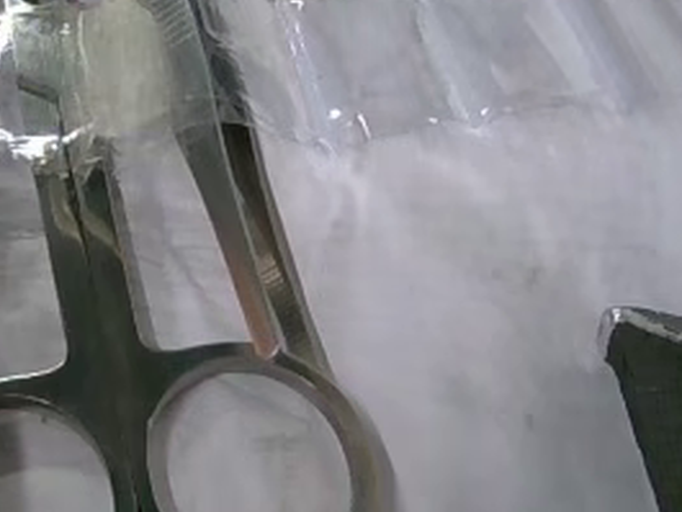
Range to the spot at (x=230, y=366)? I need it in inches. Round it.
4
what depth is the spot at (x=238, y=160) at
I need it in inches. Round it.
4
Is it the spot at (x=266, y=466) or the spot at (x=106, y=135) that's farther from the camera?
spot at (x=106, y=135)
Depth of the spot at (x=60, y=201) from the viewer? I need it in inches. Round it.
4
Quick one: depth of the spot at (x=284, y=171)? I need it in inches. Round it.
5
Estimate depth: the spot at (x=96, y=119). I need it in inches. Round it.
5
